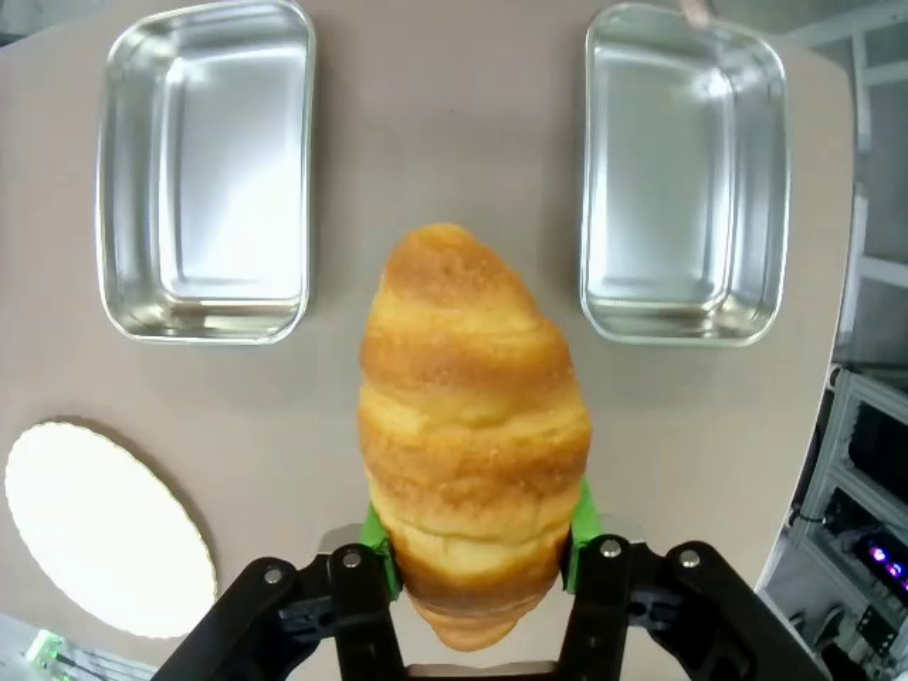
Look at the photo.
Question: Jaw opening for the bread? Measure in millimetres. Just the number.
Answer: 51

